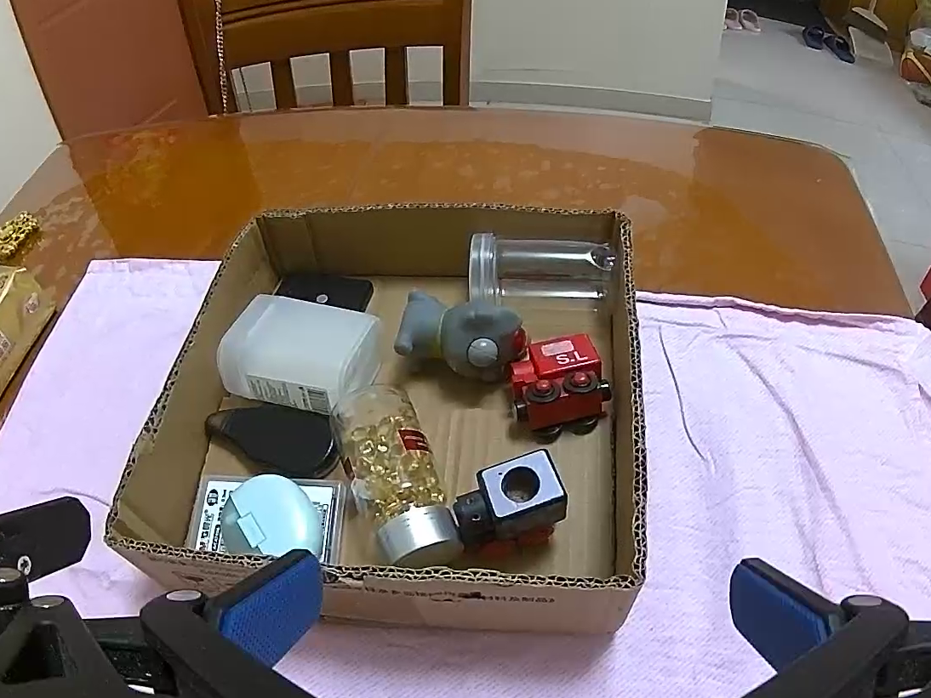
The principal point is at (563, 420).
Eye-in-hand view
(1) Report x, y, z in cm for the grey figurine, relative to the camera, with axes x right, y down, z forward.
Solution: (-3.0, -4.1, 34.3)
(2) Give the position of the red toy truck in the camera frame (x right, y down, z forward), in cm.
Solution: (1.6, -1.4, 33.7)
